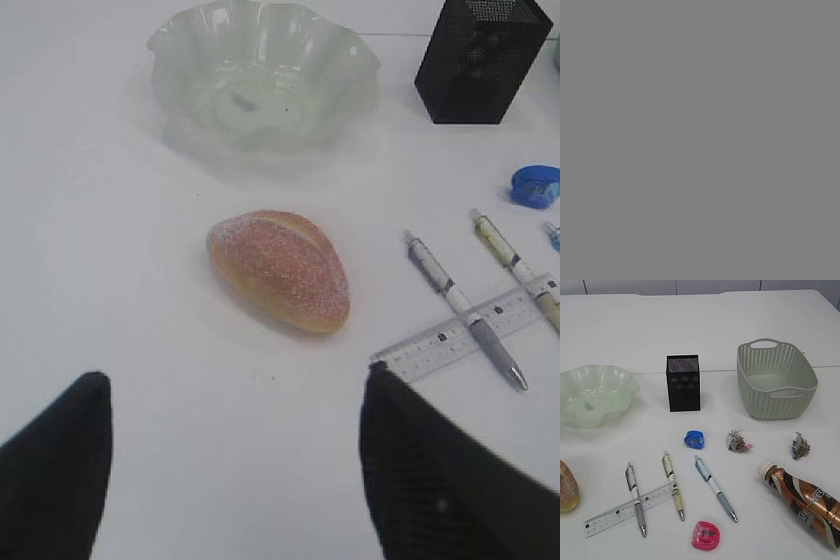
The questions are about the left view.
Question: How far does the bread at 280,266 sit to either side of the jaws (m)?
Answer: 0.032 meters right, approximately.

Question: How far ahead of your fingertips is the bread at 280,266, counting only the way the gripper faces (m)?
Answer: 0.245 meters.

